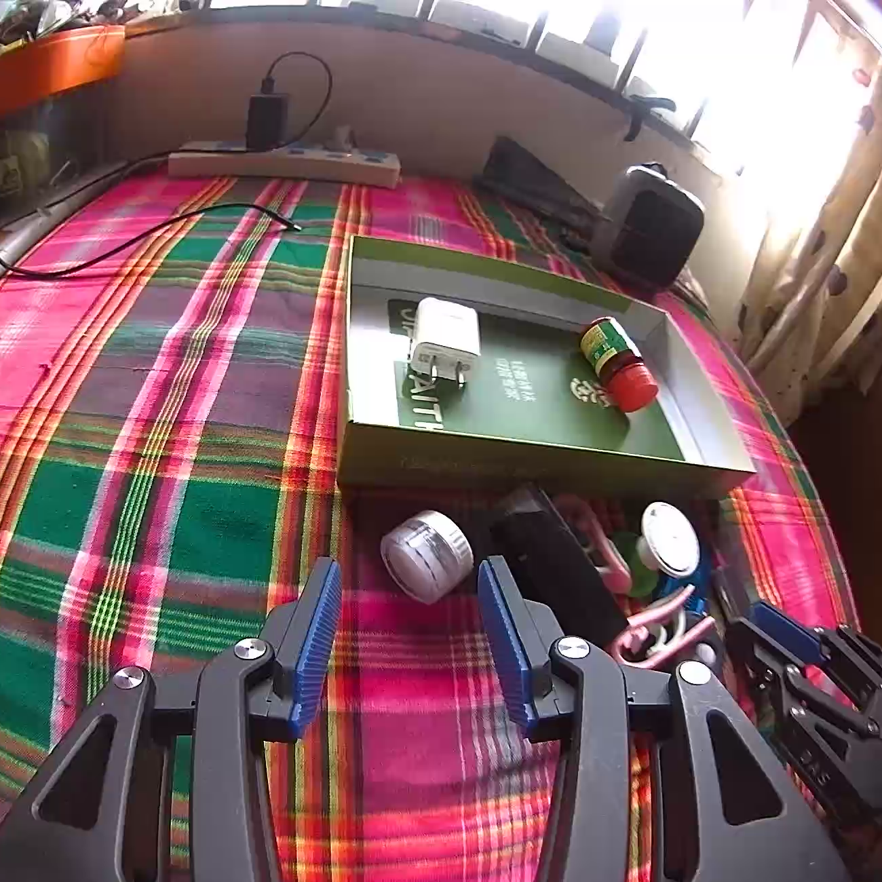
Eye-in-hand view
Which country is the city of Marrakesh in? Marrakesh is in Morocco.
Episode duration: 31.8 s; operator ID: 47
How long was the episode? 31.8 s
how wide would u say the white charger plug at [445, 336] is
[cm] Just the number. 3.3
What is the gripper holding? Nothing, its jaws are open
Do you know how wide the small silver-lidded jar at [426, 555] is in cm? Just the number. 2.7
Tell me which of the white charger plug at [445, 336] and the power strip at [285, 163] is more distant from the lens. power strip
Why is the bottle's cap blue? The bottle's cap is red, not blue.
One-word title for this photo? Tabletop
